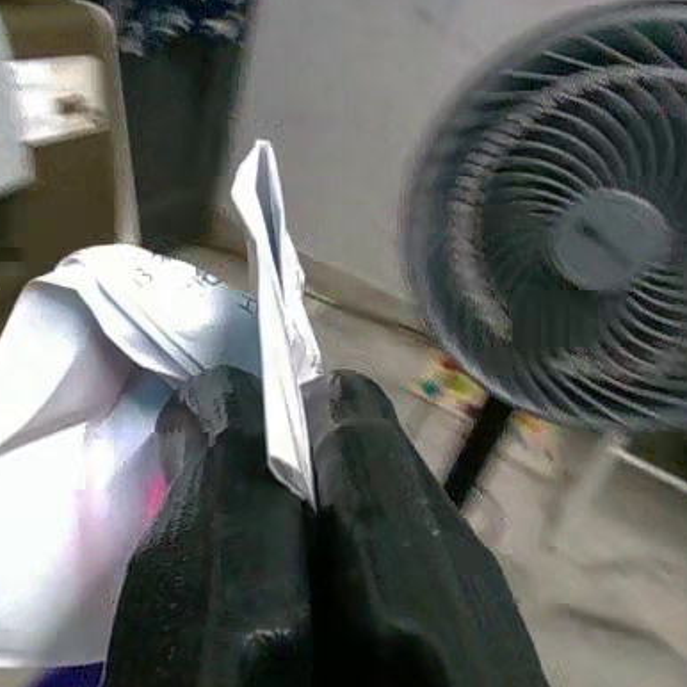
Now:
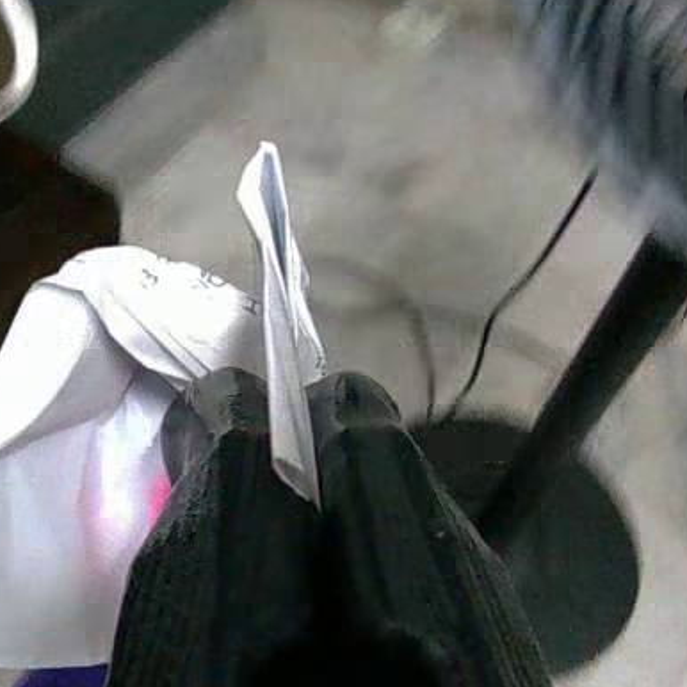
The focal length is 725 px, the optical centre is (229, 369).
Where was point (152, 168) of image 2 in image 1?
hidden
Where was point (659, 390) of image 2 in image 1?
hidden
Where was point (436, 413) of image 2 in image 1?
hidden
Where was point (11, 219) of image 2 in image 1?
hidden
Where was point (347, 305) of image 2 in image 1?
hidden
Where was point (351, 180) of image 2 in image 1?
hidden
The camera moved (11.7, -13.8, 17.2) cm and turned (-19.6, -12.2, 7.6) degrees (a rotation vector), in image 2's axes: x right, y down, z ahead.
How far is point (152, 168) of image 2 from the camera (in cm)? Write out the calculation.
In image 1: hidden, so can't triangulate
Depth by eye ≈ 106.8 cm
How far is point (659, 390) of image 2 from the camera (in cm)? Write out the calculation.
In image 1: hidden, so can't triangulate
Depth by eye ≈ 82.7 cm
